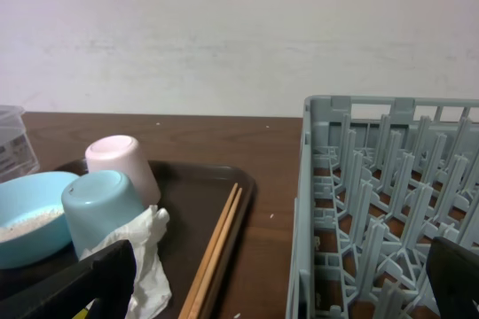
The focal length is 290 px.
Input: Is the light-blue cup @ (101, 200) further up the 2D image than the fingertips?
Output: yes
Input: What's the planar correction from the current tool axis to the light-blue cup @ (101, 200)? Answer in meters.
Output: left: 0.155; down: 0.063
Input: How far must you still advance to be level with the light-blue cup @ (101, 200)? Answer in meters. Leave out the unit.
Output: 0.134
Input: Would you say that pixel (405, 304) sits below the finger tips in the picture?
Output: yes
